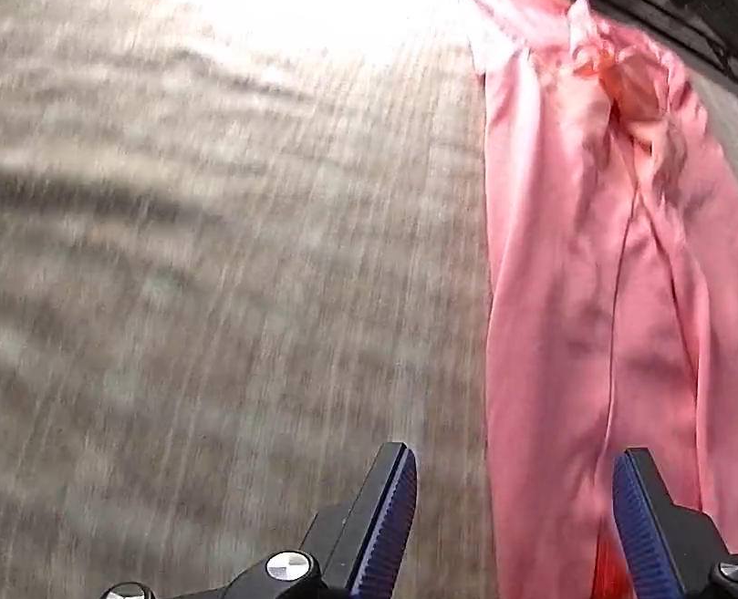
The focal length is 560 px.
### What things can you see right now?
I can see a pink piece of clothing or cloth, a greyish-beige fabric surface and my two gripper fingers.

### What is the distance between the beige checked bed cover at (x=125, y=252) and the spot at (x=269, y=431), measured point to point? (Unit: inches)
3.3 in

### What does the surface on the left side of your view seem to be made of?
It seems to be made of woven fabric.

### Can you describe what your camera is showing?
My open gripper is over a wrinkled, greyish-beige fabric surface, with a long pink cloth item lying along the right side and bright light at the top.

